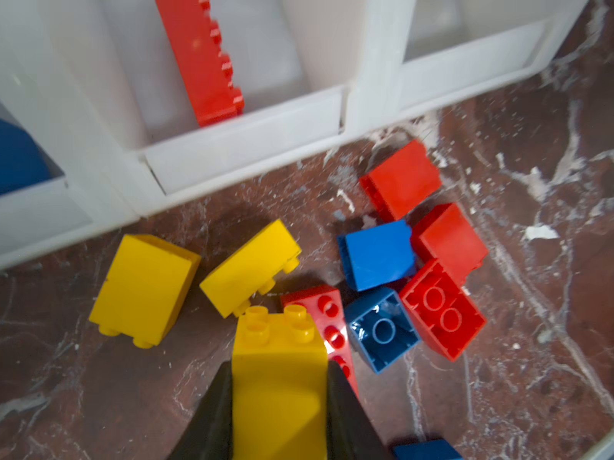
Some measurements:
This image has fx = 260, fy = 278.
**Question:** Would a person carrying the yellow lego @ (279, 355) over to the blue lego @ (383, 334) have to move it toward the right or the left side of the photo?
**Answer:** right

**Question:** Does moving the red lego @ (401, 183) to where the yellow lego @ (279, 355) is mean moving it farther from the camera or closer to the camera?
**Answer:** closer

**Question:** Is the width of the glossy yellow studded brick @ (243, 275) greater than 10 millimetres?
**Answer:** yes

